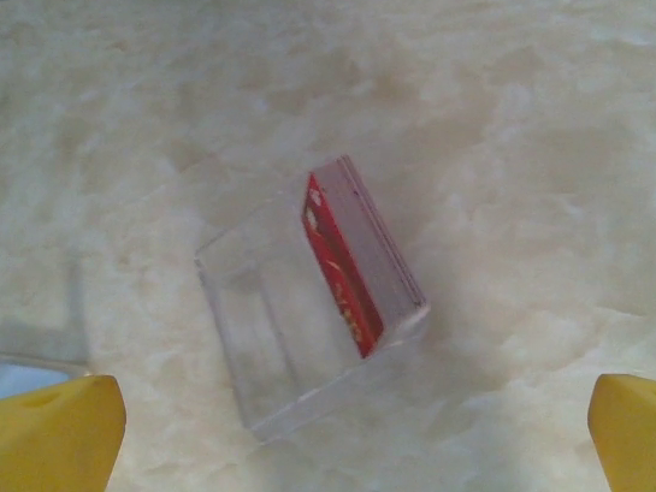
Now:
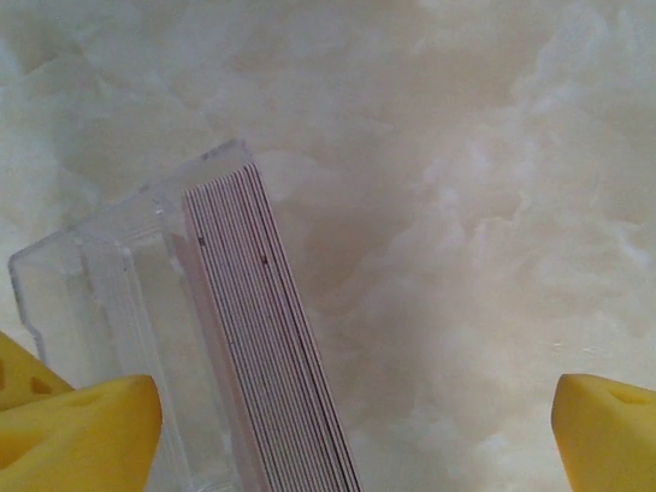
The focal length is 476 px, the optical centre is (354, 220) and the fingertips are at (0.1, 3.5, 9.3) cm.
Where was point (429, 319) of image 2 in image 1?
[454, 272]
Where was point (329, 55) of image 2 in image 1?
[370, 133]
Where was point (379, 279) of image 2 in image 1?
[420, 252]
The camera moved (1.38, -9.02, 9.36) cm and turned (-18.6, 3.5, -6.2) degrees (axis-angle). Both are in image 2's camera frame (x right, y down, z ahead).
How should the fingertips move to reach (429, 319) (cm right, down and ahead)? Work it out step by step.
In image 1: (454, 272)
Lens distortion: small
With the camera's turn undone = (454, 272) rotated by (18.6, -3.5, 6.2) degrees = (427, 125)
Shift in y = 125 − 319 = -194 px
Pixels from centre = 125 − 220 = -95 px
Depth = (focal length × move down − pixels from centre × move ahead) ÷ shift = (476 × (-9.02) − (-95) × 9.36) ÷ (-194) = (-4293.52 − (-889.2)) ÷ (-194) = -3404.32 ÷ (-194) = 17.5 cm
Right of the camera = (x − centre x) × depth ÷ focal length = (429 − 354) × 17.5 ÷ 476 = 2.8 cm
Down from the camera = (y − centre y) × depth ÷ focal length = (319 − 220) × 17.5 ÷ 476 = 3.6 cm
From the fingertips = (right, down, depth) − fingertips = (2.8, 3.6, 17.5) − (0.1, 3.5, 9.3) = (2.7, 0.1, 8.2) cm
Between the fingers? no
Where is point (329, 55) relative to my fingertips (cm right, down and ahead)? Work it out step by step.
In image 1: (370, 133)
Lens distortion: small
With the camera's turn undone = (370, 133) rotated by (18.6, -3.5, 6.2) degrees = (360, -42)
Shift in y = -42 − 55 = -97 px
Pixels from centre = -42 − 220 = -262 px
Depth = (focal length × move down − pixels from centre × move ahead) ÷ shift = (476 × (-9.02) − (-262) × 9.36) ÷ (-97) = (-4293.52 − (-2452.32)) ÷ (-97) = -1841.2 ÷ (-97) = 19.0 cm
Right of the camera = (x − centre x) × depth ÷ focal length = (329 − 354) × 19.0 ÷ 476 = -1.0 cm
Down from the camera = (y − centre y) × depth ÷ focal length = (55 − 220) × 19.0 ÷ 476 = -6.6 cm
From the fingertips = (right, down, depth) − fingertips = (-1.0, -6.6, 19.0) − (0.1, 3.5, 9.3) = (-1.1, -10.1, 9.7) cm
Between the fingers? no
